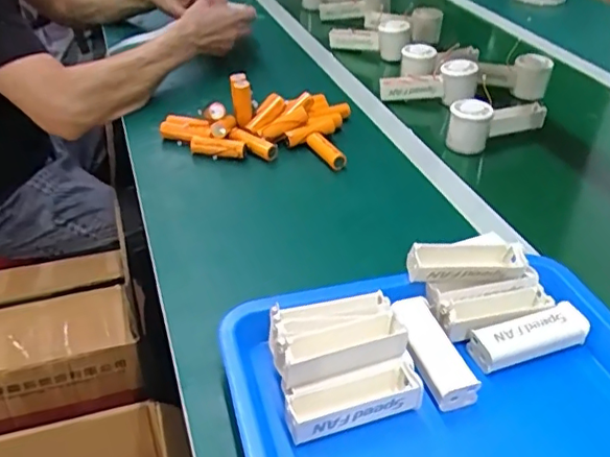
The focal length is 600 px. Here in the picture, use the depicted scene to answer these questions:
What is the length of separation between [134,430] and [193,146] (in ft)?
1.39

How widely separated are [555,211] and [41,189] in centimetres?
93.8

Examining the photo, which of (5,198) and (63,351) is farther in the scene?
(5,198)

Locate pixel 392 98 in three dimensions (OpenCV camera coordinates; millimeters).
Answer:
(147, -218, 1001)

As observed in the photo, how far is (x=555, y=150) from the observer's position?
954mm

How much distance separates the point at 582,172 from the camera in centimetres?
101.5

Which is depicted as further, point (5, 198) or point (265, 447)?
point (5, 198)

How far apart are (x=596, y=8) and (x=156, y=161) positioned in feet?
4.41

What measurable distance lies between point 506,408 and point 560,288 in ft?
0.46

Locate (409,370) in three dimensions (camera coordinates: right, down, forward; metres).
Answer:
(0.081, 0.110, 0.455)

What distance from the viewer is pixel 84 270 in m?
0.97

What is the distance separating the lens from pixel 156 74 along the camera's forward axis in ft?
3.34

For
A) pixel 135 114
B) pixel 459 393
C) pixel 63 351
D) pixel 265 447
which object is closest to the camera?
pixel 265 447

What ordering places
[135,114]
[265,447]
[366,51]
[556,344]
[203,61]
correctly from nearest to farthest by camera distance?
1. [265,447]
2. [556,344]
3. [135,114]
4. [203,61]
5. [366,51]

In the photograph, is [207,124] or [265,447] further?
[207,124]

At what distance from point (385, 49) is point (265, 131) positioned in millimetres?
481

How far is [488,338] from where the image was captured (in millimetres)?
495

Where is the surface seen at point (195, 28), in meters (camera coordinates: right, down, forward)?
(-0.214, -0.393, 1.180)

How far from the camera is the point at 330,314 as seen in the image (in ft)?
1.65

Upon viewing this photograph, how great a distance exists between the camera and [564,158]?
97.6 centimetres

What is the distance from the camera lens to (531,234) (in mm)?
1041

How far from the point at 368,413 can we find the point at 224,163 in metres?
0.45

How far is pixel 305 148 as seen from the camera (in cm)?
82.3
